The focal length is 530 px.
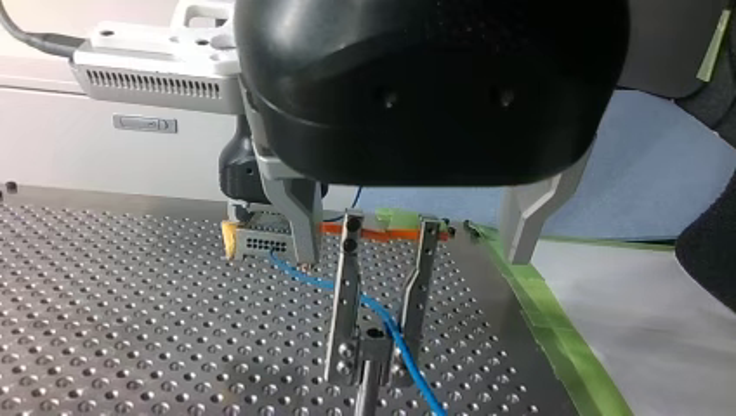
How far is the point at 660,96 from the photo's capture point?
3.523ft

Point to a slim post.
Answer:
(365, 392)

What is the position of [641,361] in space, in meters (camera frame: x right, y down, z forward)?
(0.214, 0.110, 0.424)

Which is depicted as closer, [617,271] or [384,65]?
[384,65]

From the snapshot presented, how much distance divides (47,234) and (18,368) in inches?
8.19

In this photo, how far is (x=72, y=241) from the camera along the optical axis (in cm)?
48.7

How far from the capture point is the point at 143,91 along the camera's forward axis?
0.814 feet

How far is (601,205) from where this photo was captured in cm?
76.5

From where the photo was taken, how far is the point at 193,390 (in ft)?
1.062

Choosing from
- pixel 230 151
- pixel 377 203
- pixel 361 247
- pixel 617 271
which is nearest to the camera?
pixel 230 151

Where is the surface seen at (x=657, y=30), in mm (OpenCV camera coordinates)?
(566, -389, 1059)

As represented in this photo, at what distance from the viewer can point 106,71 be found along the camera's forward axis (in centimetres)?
24.1

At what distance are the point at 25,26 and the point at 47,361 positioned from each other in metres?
0.886

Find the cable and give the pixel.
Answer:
[304,276]

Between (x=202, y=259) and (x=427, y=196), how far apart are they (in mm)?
309

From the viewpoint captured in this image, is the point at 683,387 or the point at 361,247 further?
the point at 361,247

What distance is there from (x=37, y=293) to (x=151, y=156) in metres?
0.700

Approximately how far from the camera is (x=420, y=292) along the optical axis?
0.175 m

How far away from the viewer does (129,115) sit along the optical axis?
3.357ft
